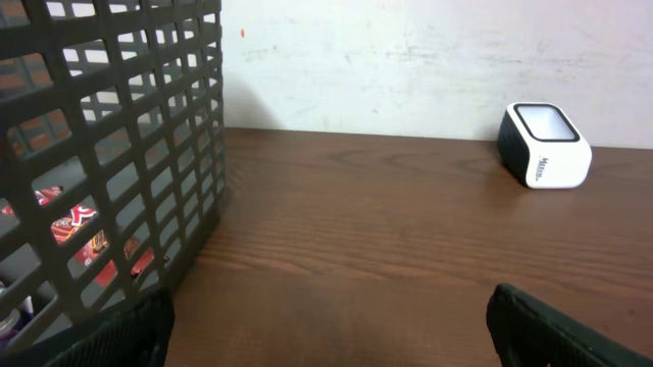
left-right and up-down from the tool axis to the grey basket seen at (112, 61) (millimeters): 107 left and 55 up
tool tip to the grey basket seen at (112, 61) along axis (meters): 0.102
